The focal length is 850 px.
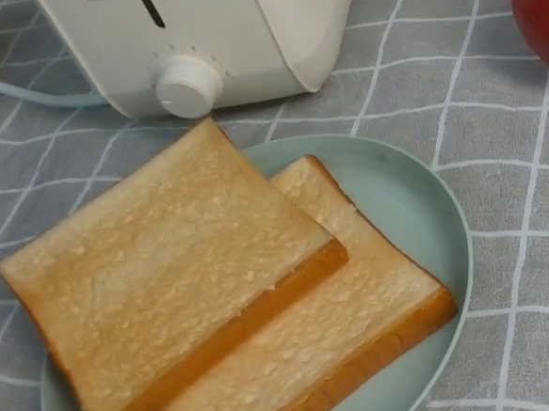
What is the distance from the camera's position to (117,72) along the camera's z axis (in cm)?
45.1

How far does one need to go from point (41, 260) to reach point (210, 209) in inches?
3.15

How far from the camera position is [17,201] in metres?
0.51

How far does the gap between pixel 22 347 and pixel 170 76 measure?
0.14 m

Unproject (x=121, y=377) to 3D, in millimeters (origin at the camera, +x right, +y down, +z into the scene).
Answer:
(-57, 66, 343)

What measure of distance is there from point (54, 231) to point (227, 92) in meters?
0.11

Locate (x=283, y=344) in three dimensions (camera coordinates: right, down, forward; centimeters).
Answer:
(0.4, 5.5, 34.1)

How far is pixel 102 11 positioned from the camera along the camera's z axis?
42.5 cm

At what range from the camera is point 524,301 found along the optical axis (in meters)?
0.32

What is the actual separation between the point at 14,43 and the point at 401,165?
0.36 metres

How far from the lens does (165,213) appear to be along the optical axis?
0.39 meters

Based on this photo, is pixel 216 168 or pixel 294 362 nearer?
pixel 294 362

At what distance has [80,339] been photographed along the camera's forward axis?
0.36 meters

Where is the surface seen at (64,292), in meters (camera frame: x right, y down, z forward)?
(-0.088, 0.037, 0.386)

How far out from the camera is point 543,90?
1.318 feet

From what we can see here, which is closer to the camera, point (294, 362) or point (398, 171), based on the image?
point (294, 362)

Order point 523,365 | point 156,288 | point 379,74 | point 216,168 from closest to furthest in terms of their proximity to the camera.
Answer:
point 523,365
point 156,288
point 216,168
point 379,74

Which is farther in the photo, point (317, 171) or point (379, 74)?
point (379, 74)

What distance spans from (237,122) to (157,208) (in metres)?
0.09

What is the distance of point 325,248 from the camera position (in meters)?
0.34

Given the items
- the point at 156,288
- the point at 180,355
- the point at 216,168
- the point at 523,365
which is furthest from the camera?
the point at 216,168

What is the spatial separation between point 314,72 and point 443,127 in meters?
0.07

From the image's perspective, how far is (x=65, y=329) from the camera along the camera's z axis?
0.37m
